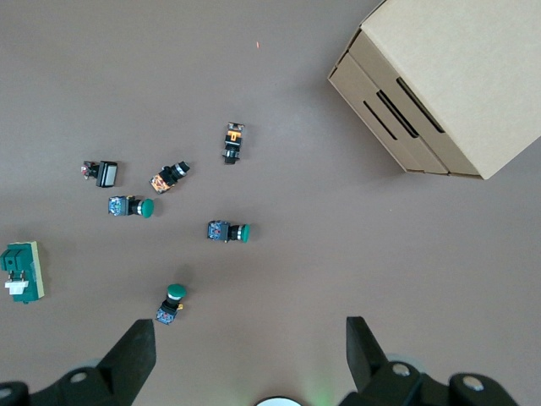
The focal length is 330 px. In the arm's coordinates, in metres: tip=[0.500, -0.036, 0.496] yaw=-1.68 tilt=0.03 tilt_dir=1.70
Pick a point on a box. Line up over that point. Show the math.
Box: at (440, 76)
Going straight down, the gripper lands at: (272, 203)
Gap right in the image: about 0.207 m
Gap up in the image: about 0.180 m
Image right, in the arm's axes = (cos(yaw), sin(yaw)) = (cos(-1.68), sin(-1.68)) = (-0.109, -0.994)
Image up, in the arm's axes = (-sin(yaw), cos(yaw)) = (0.994, -0.109)
Move = gap right * image right + gap up * image up = 0.207 * (-0.109, -0.994) + 0.180 * (0.994, -0.109) = (0.156, -0.225) m
Goal = tip + move = (0.500, -0.036) + (0.156, -0.225) = (0.656, -0.261) m
Length of the move = sqrt(0.156^2 + (-0.225)^2) = 0.274 m
Lined up before moving (within 0.02 m)? 0.274 >= 0.02, so no
